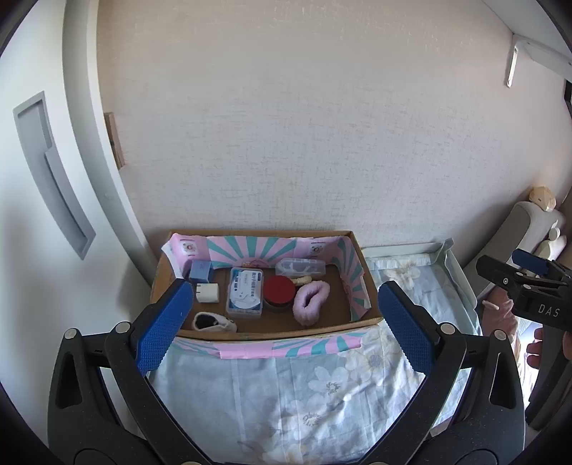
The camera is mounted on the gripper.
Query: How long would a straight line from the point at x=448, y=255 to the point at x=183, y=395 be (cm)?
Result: Best guess: 60.4 centimeters.
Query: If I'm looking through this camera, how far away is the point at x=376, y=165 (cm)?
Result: Roughly 31.9 centimeters.
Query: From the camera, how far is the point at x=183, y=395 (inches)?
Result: Estimated at 9.0 inches.
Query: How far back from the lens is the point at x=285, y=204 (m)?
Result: Its depth is about 0.338 meters.
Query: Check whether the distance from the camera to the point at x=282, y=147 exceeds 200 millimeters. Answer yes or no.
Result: yes
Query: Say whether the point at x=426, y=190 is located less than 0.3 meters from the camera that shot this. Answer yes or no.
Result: no
